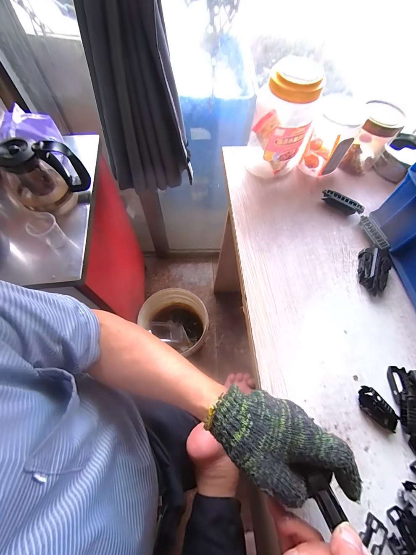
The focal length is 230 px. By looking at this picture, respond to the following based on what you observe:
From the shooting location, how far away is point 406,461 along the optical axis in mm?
292

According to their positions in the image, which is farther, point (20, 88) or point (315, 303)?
point (20, 88)

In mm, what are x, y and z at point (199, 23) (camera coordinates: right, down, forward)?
(-23, -681, 626)

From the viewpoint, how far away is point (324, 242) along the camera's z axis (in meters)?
0.43

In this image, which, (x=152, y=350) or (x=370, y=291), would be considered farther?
(x=370, y=291)

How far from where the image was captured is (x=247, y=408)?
252mm

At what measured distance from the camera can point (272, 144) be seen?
0.42 metres

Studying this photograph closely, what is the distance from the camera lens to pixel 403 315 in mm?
373

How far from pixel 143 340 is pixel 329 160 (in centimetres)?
46.8

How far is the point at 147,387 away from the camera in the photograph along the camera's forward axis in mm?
303

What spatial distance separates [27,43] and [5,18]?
5.5 centimetres

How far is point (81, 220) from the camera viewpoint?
50.5 cm

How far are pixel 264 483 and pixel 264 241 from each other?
1.090 ft

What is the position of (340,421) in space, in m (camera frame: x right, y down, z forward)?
(0.176, 0.190, 0.309)

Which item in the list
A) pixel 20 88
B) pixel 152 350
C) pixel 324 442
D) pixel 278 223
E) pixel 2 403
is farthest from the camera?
pixel 20 88

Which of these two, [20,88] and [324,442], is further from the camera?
[20,88]

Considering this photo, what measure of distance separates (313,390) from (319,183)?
40.0 centimetres

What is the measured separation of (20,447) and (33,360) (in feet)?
0.26

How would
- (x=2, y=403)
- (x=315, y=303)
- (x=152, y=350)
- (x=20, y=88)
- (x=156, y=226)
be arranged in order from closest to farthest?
(x=2, y=403)
(x=152, y=350)
(x=315, y=303)
(x=20, y=88)
(x=156, y=226)

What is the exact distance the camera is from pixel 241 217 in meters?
0.44

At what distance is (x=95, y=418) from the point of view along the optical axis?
0.992ft

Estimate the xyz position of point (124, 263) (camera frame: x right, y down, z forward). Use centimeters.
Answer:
(-42.7, -7.2, 118.7)

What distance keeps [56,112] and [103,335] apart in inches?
29.52
